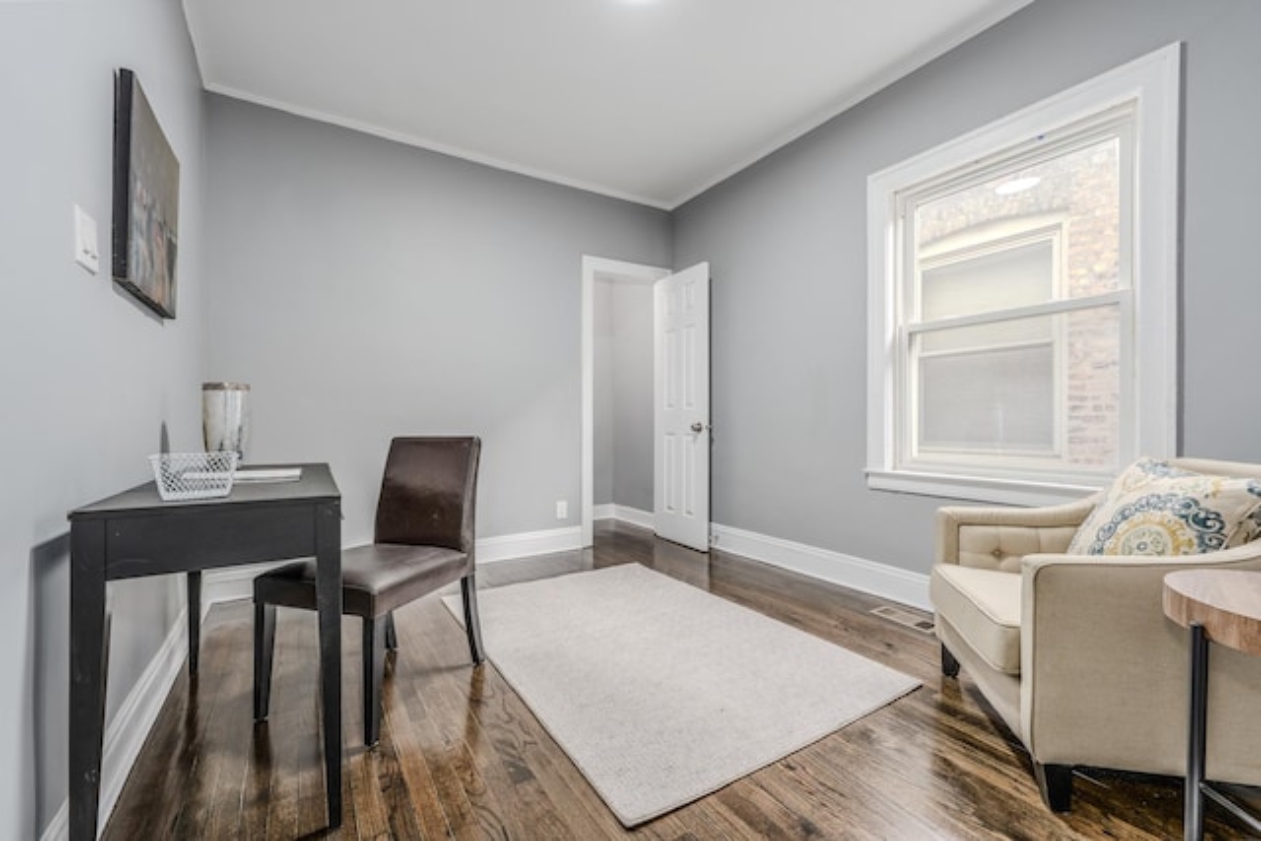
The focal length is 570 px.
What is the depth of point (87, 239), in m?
1.368
